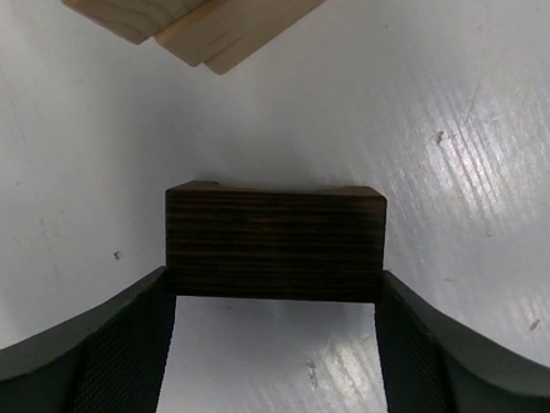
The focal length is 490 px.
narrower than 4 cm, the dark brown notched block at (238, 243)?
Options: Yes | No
Yes
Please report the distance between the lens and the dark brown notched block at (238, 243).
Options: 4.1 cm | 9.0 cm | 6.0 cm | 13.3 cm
13.3 cm
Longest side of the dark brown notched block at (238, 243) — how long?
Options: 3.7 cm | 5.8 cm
5.8 cm
